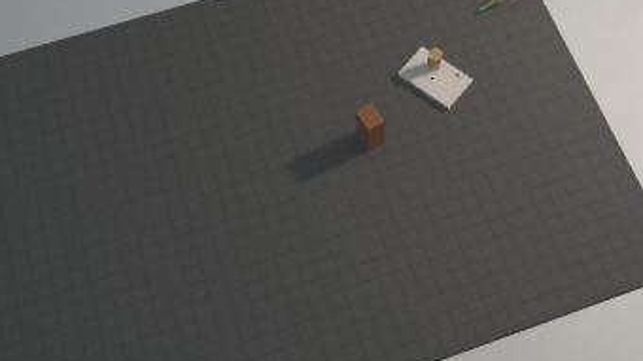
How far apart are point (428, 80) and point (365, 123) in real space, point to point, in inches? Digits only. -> 6.8
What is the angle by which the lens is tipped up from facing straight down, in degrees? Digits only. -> 23
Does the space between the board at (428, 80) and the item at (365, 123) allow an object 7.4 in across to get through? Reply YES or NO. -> NO
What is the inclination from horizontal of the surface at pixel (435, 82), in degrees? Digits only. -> 1
